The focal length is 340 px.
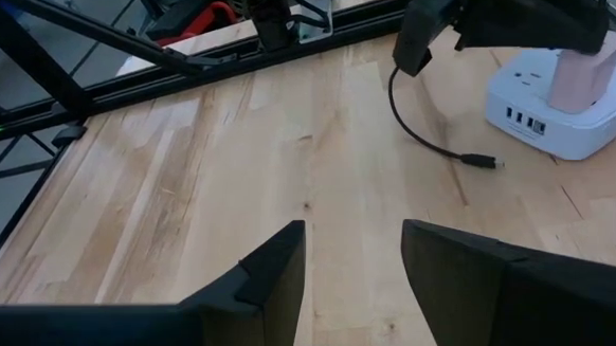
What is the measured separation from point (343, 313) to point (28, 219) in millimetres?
447

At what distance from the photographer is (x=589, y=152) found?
264mm

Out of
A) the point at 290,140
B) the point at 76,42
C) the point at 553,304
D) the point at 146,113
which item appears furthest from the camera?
the point at 76,42

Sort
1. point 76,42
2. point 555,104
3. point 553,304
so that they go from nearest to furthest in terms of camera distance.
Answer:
point 553,304 < point 555,104 < point 76,42

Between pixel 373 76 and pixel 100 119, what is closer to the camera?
pixel 373 76

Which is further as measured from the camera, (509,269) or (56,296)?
(56,296)

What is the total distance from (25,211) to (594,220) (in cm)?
63.6

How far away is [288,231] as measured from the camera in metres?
0.094

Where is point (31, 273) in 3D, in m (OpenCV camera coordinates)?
(-0.310, 0.113, 0.392)

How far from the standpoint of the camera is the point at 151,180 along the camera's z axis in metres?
0.433

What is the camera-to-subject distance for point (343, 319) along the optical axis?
254mm

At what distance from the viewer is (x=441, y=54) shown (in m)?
0.414

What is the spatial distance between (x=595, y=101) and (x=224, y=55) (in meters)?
0.488

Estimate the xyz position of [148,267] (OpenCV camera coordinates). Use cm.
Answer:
(-15.8, 9.3, 34.4)

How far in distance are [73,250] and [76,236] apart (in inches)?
0.75

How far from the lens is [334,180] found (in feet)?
1.120

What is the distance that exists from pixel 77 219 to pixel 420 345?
41.5cm

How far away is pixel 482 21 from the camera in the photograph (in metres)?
0.224

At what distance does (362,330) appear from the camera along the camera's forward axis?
0.244m

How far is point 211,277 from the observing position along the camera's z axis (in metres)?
0.314

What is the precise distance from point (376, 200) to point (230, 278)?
25.6cm

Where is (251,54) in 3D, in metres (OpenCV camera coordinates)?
(-0.086, -0.181, 0.526)

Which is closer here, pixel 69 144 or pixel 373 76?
pixel 373 76
